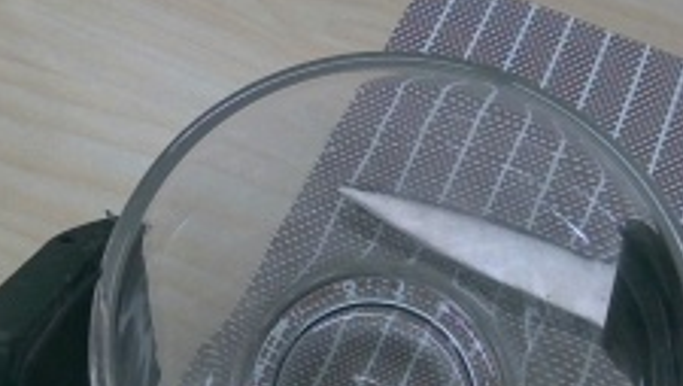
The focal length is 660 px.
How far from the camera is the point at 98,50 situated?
8.46 inches

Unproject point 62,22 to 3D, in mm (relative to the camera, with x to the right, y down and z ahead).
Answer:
(-94, -57, 220)

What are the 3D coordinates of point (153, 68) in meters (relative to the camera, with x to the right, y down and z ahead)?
(-0.061, -0.040, 0.212)

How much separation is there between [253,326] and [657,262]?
8.1 cm

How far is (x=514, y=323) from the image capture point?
0.131 meters

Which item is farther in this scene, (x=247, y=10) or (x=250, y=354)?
(x=247, y=10)

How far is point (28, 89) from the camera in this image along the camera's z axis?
8.19 inches

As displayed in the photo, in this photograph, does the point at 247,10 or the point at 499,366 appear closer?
the point at 499,366

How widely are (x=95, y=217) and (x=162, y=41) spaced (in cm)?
6.5

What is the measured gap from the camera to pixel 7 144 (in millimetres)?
199

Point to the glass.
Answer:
[408, 332]

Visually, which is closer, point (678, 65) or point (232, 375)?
point (232, 375)

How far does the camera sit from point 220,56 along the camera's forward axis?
21.4cm

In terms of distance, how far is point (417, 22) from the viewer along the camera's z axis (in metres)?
0.220

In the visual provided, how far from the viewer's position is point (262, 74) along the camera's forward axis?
0.211 meters

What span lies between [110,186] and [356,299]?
0.089m

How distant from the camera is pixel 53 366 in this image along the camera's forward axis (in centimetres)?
6.2

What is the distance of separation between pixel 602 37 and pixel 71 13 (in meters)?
0.177
